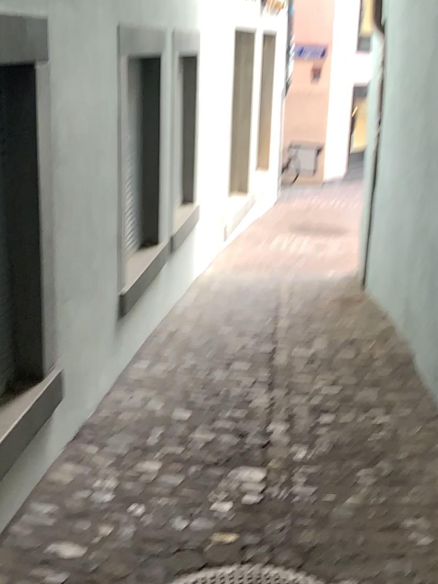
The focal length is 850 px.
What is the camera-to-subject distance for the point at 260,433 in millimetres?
3940

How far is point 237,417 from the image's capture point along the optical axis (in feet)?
13.5

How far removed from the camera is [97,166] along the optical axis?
3.89 m

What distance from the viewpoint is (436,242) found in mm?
4513

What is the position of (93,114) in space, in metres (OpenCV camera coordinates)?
(-0.56, -0.79, 3.79)

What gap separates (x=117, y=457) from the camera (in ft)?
11.9

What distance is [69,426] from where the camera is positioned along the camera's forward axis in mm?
3842

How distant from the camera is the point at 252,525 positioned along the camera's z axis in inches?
123

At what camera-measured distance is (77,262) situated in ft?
12.3

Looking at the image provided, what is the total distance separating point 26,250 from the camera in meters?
3.14

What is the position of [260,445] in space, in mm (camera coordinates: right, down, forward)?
(189, 690, 3806)
